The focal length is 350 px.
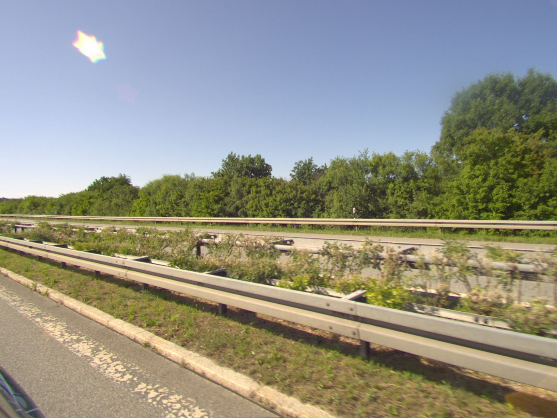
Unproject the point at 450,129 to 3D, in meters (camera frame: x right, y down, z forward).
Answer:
(13.34, -6.00, 26.89)

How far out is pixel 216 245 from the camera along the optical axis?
686cm

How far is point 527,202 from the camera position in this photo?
47.7 feet

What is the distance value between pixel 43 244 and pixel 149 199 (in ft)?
92.2

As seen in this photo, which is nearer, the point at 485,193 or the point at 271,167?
the point at 485,193

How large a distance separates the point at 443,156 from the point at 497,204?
3.68m

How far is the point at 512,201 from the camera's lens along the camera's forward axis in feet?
49.1

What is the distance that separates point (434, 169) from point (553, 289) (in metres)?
16.3

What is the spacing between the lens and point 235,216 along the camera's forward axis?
27.8 m

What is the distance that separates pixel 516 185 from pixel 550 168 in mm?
1792

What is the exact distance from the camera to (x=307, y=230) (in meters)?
22.4

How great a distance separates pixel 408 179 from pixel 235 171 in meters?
28.6

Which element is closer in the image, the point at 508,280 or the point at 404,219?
the point at 508,280

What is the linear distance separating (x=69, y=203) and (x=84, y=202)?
6.67 meters

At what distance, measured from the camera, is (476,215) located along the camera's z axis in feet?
51.7

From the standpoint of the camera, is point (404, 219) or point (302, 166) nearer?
point (404, 219)

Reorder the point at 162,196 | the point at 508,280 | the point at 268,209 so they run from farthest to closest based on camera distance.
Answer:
the point at 162,196
the point at 268,209
the point at 508,280

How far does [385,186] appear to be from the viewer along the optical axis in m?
19.3

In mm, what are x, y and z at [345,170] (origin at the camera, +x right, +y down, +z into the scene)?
(4084, -2273, 21191)

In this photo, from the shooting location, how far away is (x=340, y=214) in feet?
69.1

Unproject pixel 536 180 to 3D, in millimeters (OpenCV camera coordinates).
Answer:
(10831, -1152, 14576)

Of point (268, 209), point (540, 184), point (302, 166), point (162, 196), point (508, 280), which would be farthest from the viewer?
point (302, 166)

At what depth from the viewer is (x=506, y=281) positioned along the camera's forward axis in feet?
10.5
